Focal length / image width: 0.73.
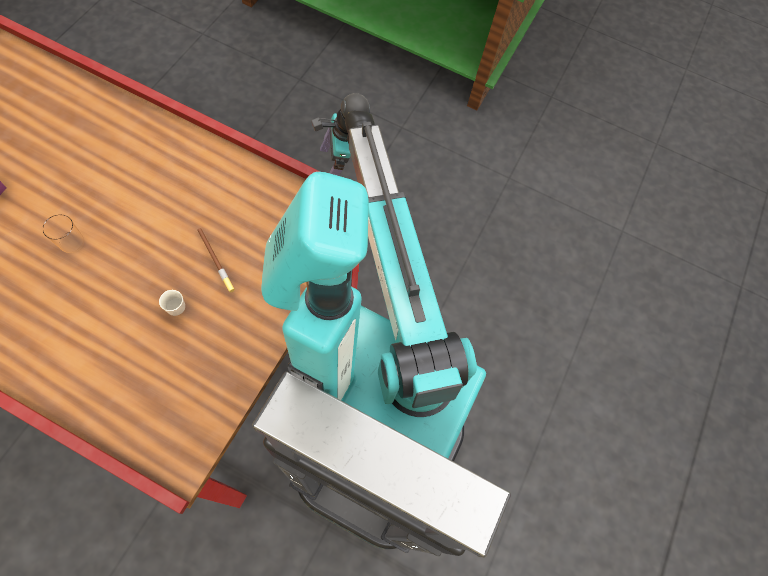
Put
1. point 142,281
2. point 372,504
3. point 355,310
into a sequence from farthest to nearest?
point 142,281, point 372,504, point 355,310

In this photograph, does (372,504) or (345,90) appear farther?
(345,90)

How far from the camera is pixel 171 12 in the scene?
3.089 meters

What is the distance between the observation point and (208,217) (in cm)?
165.5

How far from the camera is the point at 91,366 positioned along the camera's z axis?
1.460 meters

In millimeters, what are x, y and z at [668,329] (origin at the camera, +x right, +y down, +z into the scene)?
(1281, 187, 2564)

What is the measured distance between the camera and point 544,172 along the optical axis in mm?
2856

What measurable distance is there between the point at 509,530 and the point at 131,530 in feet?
4.612

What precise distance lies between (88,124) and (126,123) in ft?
0.368

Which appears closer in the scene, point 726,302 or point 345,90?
point 726,302

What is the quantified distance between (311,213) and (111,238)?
123.4 cm

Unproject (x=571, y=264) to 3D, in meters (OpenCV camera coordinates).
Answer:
(0.876, -0.110, 2.658)

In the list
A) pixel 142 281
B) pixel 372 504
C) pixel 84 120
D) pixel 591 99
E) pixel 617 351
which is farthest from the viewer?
pixel 591 99

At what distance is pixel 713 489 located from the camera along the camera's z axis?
90.42 inches

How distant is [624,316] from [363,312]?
1686 mm

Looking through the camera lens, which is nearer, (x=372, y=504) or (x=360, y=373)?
(x=372, y=504)

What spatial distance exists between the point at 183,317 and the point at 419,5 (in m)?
2.242

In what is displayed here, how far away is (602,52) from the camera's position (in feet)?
10.552

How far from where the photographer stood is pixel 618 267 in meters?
2.671

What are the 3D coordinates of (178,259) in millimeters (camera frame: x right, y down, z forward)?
(-576, -80, 1596)

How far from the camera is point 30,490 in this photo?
210.5 cm

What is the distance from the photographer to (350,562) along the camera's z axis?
2.091m

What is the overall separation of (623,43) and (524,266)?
1611 millimetres
